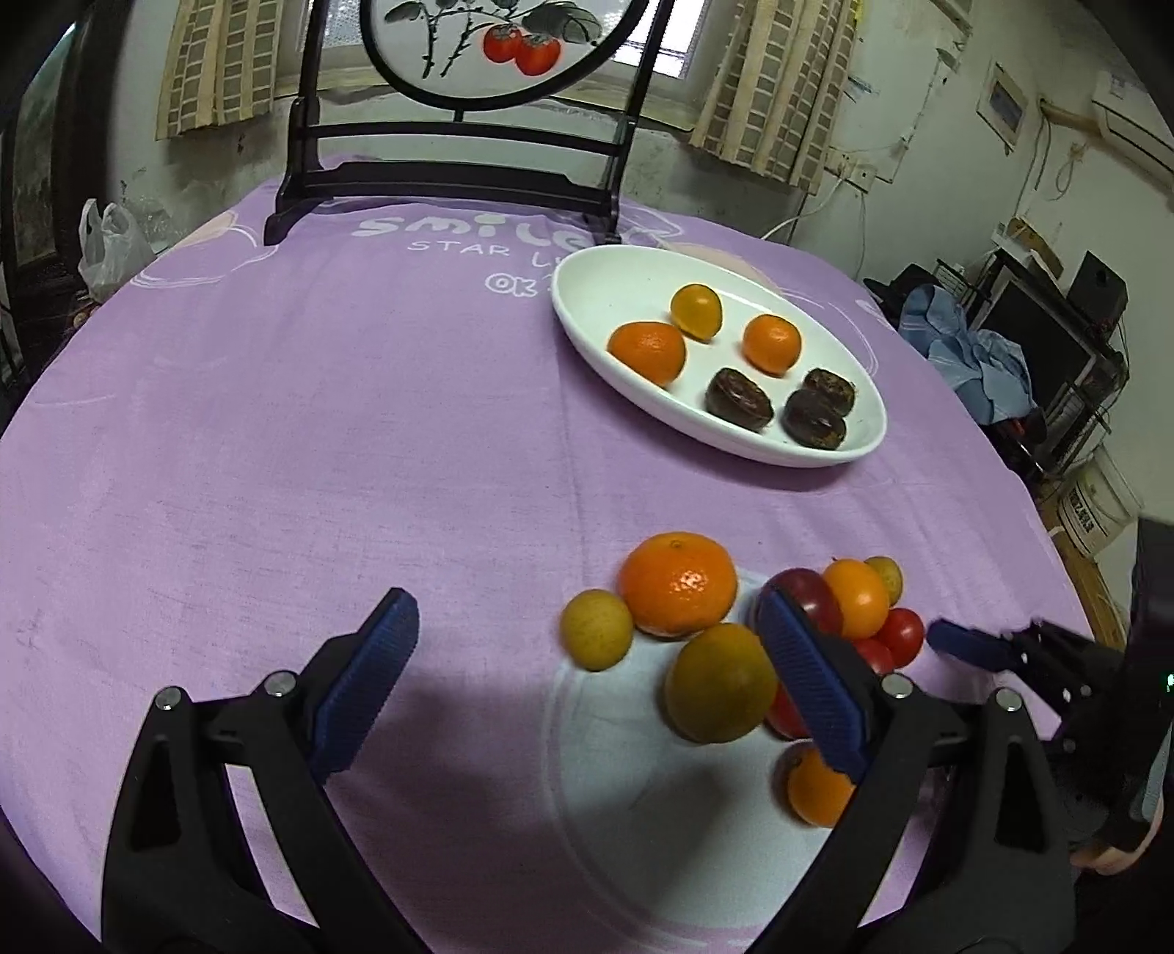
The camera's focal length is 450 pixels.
nearer the camera? the white oval plate seen at (605, 286) or the yellow-green fruit seen at (596, 621) Answer: The yellow-green fruit
Taking depth into account, what's the distance between the yellow-green fruit seen at (596, 621) and the white oval plate seen at (605, 286) in m? No need to be exact. Answer: 0.26 m
